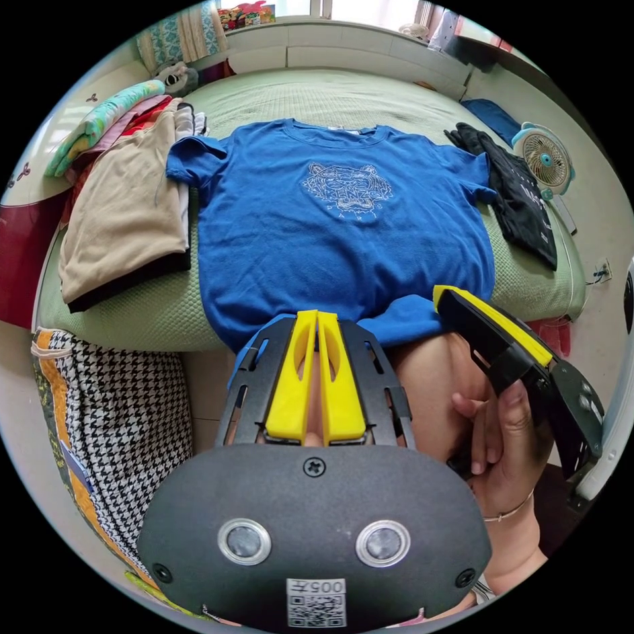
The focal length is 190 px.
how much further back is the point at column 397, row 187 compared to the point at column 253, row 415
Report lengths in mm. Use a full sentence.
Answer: The extra depth of the point at column 397, row 187 over the point at column 253, row 415 is 170 mm.
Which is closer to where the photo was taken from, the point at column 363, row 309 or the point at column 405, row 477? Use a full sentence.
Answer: From the camera's viewpoint, the closer of the point at column 363, row 309 and the point at column 405, row 477 is the point at column 405, row 477.
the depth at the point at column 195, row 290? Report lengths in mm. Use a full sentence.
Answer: The point at column 195, row 290 has a depth from the camera of 215 mm.
